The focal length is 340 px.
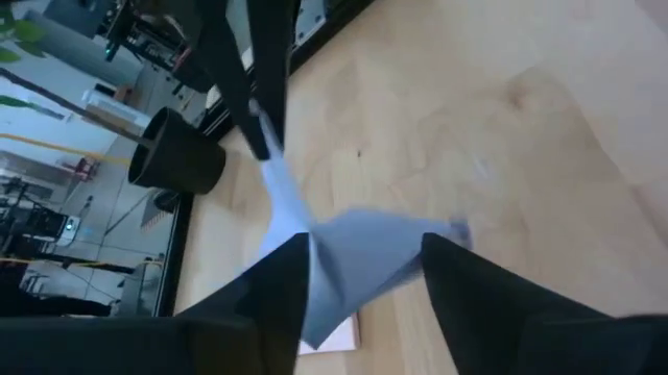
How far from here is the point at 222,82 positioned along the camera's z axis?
3.95 inches

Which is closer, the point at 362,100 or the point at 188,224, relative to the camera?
the point at 362,100

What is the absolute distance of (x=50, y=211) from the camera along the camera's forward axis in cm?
336.1

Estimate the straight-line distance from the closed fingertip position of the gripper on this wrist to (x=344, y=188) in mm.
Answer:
190

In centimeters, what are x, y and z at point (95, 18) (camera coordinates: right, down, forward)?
(-264.3, -189.5, 366.6)

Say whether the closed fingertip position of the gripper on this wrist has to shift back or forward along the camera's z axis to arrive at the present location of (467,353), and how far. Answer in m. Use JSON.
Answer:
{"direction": "back", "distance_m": 0.031}

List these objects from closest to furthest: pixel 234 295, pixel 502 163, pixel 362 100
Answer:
pixel 234 295
pixel 502 163
pixel 362 100

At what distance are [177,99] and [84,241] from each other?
1.859 m

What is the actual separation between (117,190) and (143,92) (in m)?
1.482

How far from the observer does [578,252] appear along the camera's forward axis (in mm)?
162

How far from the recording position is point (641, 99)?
16.6 cm

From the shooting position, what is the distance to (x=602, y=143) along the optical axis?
6.74 inches

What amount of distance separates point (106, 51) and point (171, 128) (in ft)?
15.465

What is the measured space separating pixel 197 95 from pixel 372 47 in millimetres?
3857

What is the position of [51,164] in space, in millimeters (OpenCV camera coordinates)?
(-3137, -294, 3682)

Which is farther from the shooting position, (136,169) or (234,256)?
(136,169)

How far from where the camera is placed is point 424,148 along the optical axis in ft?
0.822

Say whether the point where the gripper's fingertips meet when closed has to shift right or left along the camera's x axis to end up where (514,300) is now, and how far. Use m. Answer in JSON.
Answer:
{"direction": "right", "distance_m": 0.023}

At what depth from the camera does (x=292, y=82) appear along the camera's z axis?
440mm

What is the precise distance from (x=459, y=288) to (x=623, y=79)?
173 mm

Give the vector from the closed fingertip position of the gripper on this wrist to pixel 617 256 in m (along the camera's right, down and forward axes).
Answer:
(0.117, 0.011, 0.042)

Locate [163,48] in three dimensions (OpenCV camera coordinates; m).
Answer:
(-2.048, -1.686, 3.963)

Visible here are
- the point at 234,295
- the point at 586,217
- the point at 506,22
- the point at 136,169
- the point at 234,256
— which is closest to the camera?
the point at 234,295

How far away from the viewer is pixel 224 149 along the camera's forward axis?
1.718ft

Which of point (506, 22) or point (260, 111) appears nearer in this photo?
point (260, 111)

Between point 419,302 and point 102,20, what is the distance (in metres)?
4.794

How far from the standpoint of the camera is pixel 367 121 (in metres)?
0.308
